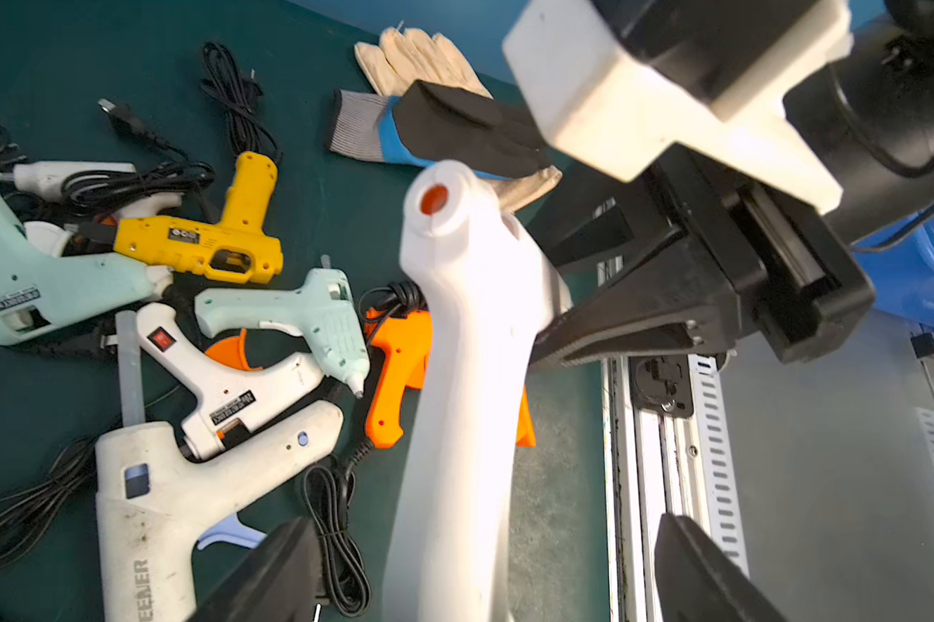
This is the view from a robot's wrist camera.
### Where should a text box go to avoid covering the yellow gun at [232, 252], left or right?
right

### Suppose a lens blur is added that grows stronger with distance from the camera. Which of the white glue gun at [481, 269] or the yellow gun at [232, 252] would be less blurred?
the white glue gun

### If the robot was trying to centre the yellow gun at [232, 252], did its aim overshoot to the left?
no

